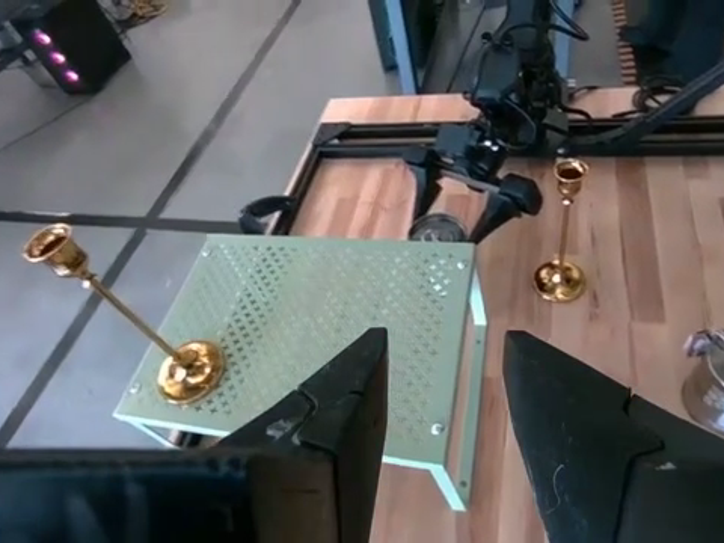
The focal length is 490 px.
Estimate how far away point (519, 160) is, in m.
0.803
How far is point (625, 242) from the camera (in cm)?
67.0
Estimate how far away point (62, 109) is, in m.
2.959
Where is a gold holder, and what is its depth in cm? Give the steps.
Location: (193, 367)
Opposite edges: (45, 227), (210, 390)
Apparent size = sqrt((210 - 45)^2 + (390 - 227)^2) = 232 px
Actual size: about 19.7 cm
Distance from the camera = focal length * actual size / apparent size = 490 * 19.7 / 232 = 41.6 cm
